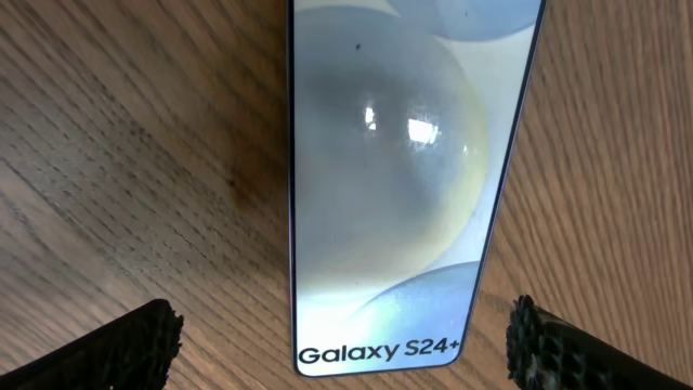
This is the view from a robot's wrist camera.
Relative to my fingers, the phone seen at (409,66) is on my right.
